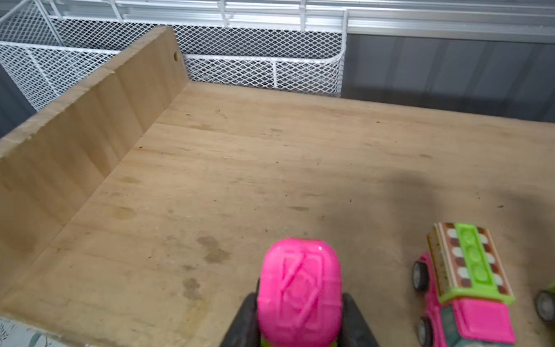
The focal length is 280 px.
Point <308, 118> and the pink-topped green vehicle at <300, 282>: which one is nearer to the camera?
Answer: pink-topped green vehicle at <300, 282>
Of the two, point <390, 191> and point <519, 341>, which one is farther back?
Answer: point <390, 191>
How much distance separates the camera from point <309, 166>, in inches? Leave out the unit.
Answer: 7.6
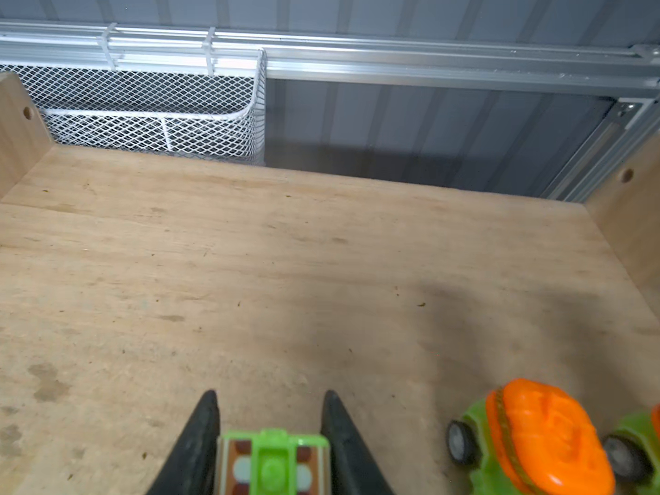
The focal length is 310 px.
The green toy vehicle at <274, 470> and point <86, 199>: which one is nearer to the camera?
Answer: green toy vehicle at <274, 470>
Of the two, point <231, 97> and point <462, 412>, which one is farther back?
Answer: point <231, 97>
How much distance separates the camera from point <531, 192>, in inches? Leave out the unit.
Answer: 18.7
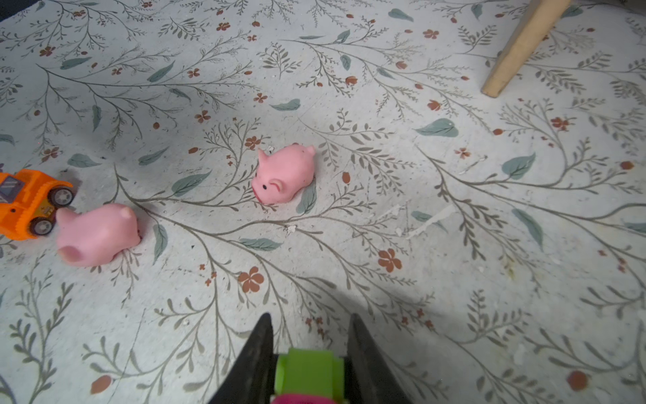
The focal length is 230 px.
The small green-and-pink plastic toy vehicle at <307, 375> and point <498, 242>: which one is nearer to the camera?
Answer: small green-and-pink plastic toy vehicle at <307, 375>
Of the two, point <212, 390> and point <236, 101>, which one is farther back?
Answer: point <236, 101>
How much distance separates the camera from point <474, 157>, in inches? Leave out the unit.
Answer: 6.8
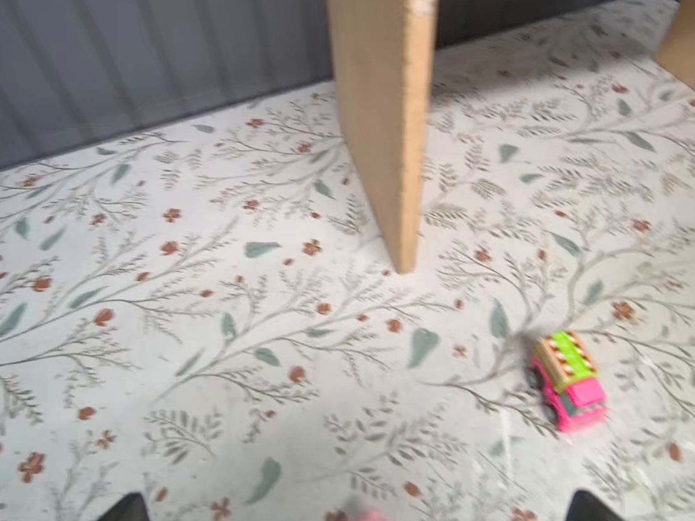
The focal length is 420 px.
Point <680, 320> and point <175, 192>: which one is nearer to the camera?
Answer: point <680, 320>
Of the two, point <420, 234> and point <84, 14>, which one is farther back?
Answer: point <84, 14>
How much distance separates the camera from point <317, 407>, in inches? Leave out the unit.
Answer: 10.9
